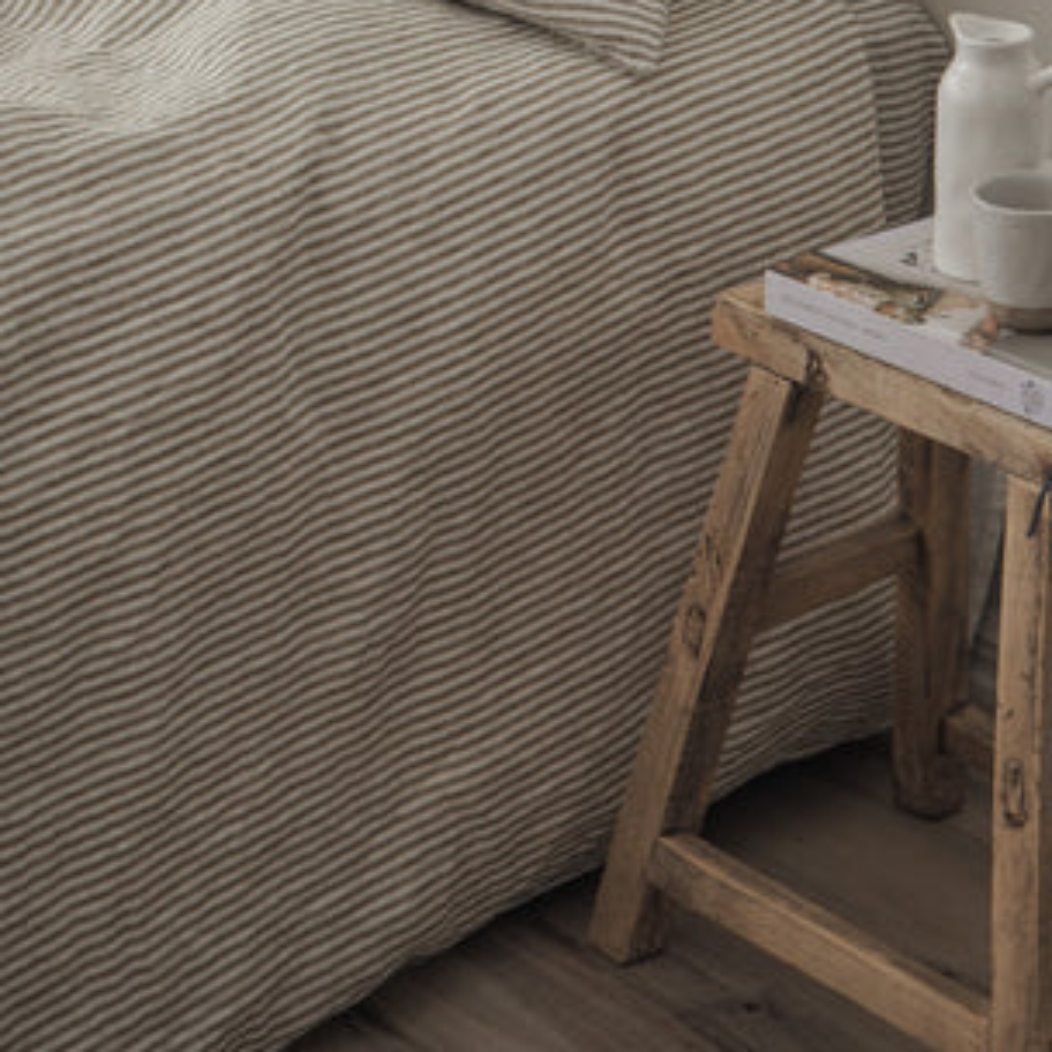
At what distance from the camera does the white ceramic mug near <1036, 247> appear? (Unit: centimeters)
Approximately 189.3 cm.
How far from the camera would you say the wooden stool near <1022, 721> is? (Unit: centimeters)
The camera is 192.8 cm from the wooden stool near <1022, 721>.
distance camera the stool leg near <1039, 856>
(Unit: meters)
Roughly 1.927 m from the viewpoint.
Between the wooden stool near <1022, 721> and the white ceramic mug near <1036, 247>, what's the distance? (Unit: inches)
Around 10.2 in.
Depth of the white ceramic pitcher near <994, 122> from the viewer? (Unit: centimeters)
198.3 cm or so.
